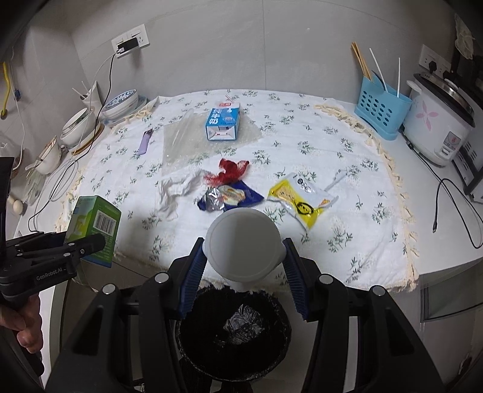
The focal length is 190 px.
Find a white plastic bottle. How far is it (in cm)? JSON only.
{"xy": [244, 245], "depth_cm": 8.7}
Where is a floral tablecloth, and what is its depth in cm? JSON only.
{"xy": [332, 145], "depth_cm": 37.3}
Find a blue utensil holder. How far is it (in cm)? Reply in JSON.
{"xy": [382, 113], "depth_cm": 36.6}
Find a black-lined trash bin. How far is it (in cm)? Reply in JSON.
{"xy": [234, 332], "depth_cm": 50.2}
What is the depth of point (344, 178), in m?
0.32
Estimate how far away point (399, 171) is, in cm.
32.7
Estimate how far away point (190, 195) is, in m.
0.32
